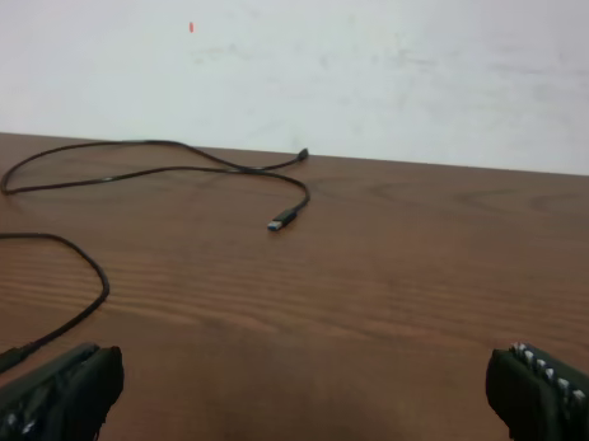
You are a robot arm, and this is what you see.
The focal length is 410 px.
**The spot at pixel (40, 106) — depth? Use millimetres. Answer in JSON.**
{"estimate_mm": 623}

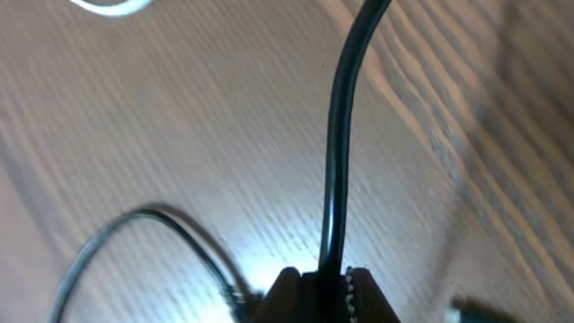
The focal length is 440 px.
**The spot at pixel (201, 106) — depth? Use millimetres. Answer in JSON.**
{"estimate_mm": 229}

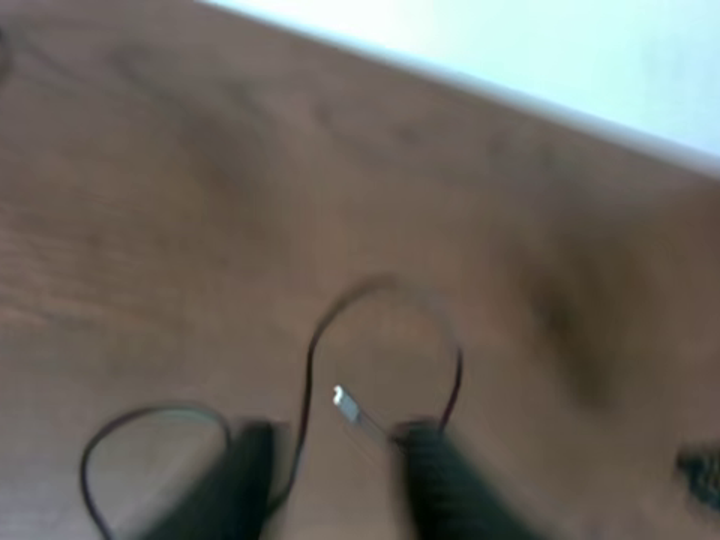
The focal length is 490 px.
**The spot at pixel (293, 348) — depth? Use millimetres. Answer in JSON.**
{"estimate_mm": 441}

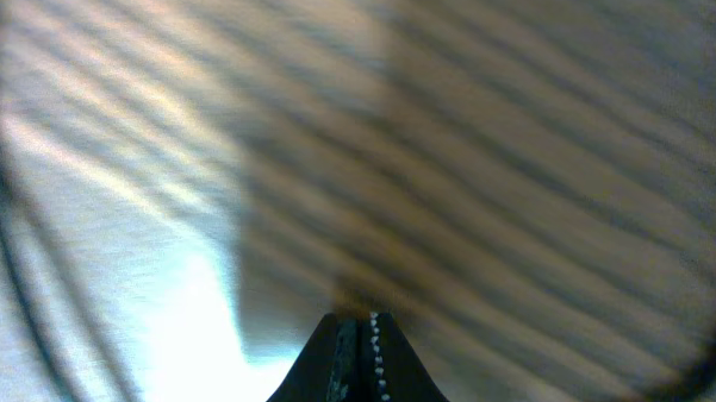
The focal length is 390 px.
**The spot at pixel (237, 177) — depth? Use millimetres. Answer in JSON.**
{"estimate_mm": 94}

